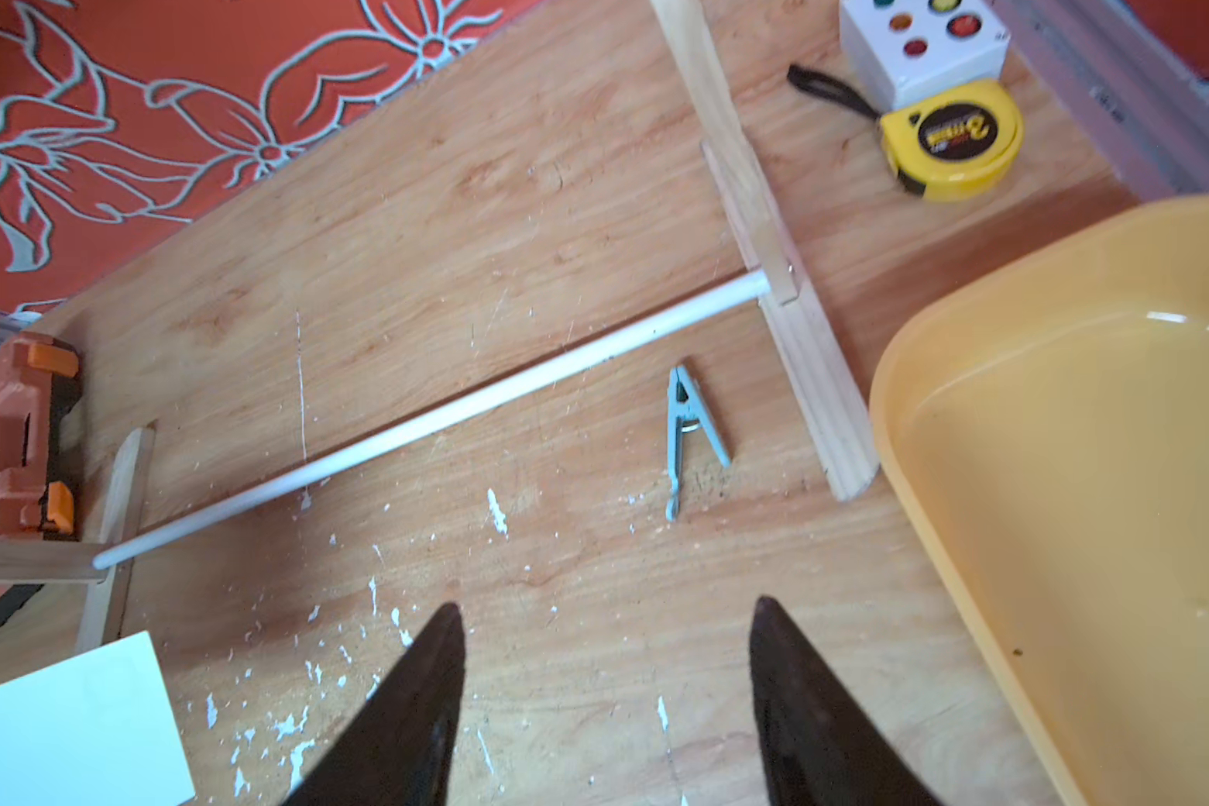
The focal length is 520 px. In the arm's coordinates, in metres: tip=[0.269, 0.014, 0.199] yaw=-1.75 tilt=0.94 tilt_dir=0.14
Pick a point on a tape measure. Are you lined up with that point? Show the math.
Tape measure: pixel (954, 138)
Where the gripper would land, going straight down: (766, 597)
Gap right in the image ≈ 0.120 m
Gap up in the image ≈ 0.203 m
Image right, in the arm's axes = (cos(yaw), sin(yaw)) = (cos(-1.75), sin(-1.75)) = (-0.178, -0.984)
Image up, in the arm's axes = (-sin(yaw), cos(yaw)) = (0.984, -0.178)
Move = gap right · image right + gap up · image up = 0.120 · (-0.178, -0.984) + 0.203 · (0.984, -0.178) = (0.178, -0.154) m
Goal = tip + move = (0.269, 0.014) + (0.178, -0.154) = (0.447, -0.140) m
Length of the move = √(0.178² + (-0.154)²) = 0.235 m
Lined up (within 0.02 m)? 0.235 ≥ 0.02, so no
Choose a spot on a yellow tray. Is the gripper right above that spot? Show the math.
Yellow tray: pixel (1119, 409)
Where the gripper would land, going straight down: (766, 597)
Gap right in the image ≈ 0.156 m
Gap up in the image ≈ 0.072 m
Image right, in the arm's axes = (cos(yaw), sin(yaw)) = (cos(-1.75), sin(-1.75)) = (-0.178, -0.984)
Image up, in the arm's axes = (-sin(yaw), cos(yaw)) = (0.984, -0.178)
Move = gap right · image right + gap up · image up = 0.156 · (-0.178, -0.984) + 0.072 · (0.984, -0.178) = (0.043, -0.166) m
Goal = tip + move = (0.269, 0.014) + (0.043, -0.166) = (0.312, -0.152) m
Length of the move = √(0.043² + (-0.166)²) = 0.171 m
Lined up (within 0.02 m)? 0.171 ≥ 0.02, so no
